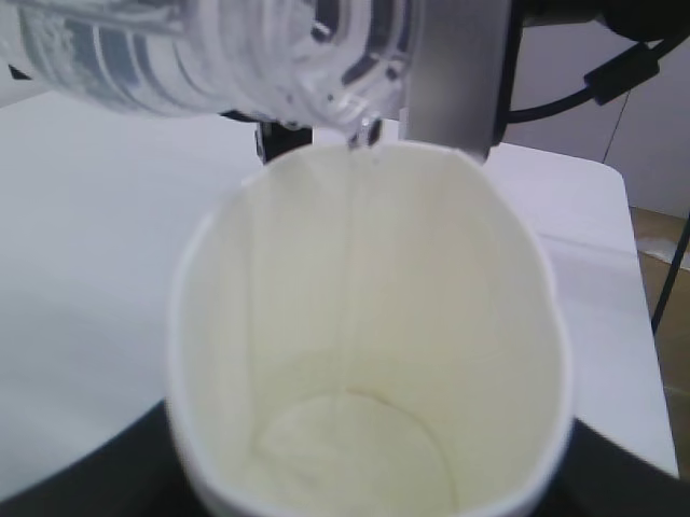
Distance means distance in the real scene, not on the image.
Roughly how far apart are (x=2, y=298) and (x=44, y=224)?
0.273ft

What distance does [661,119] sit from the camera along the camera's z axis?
5.898 ft

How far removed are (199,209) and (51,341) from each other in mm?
160

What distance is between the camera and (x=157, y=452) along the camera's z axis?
76 mm

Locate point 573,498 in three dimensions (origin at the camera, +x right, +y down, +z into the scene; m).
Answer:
(0.027, 0.031, 0.064)

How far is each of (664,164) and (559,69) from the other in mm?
514

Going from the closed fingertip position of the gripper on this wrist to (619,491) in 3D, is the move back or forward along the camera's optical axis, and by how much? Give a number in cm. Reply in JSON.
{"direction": "back", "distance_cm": 5.6}

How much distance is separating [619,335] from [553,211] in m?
0.151

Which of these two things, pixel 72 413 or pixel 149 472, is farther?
pixel 72 413

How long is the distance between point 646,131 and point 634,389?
183.8 cm

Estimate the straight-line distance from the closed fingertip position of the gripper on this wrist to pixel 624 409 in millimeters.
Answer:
221

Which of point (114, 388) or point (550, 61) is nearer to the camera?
point (114, 388)

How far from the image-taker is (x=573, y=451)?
75 millimetres

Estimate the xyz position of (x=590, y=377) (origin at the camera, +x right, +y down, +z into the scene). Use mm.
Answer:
(136, 76, 296)

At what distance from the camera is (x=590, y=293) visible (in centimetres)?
36.2

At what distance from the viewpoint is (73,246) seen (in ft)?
1.143

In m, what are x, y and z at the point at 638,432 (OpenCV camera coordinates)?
(0.147, 0.096, 0.267)

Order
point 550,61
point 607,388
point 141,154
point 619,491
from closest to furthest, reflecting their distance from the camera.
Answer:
point 619,491 → point 607,388 → point 141,154 → point 550,61

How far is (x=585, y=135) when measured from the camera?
6.341 ft

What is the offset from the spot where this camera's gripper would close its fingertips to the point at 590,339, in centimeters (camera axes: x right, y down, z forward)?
(14.6, 2.8, 20.2)

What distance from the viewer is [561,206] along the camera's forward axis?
1.524ft

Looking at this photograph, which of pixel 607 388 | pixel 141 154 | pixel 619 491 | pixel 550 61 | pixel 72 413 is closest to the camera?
pixel 619 491

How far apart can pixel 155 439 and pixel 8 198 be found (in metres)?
0.385

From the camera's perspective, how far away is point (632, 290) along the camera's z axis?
1.209 feet

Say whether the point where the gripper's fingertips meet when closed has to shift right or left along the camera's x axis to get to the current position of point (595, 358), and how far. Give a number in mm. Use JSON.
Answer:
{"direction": "right", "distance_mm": 143}

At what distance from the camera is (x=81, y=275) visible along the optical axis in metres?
0.324

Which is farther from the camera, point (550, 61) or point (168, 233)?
point (550, 61)
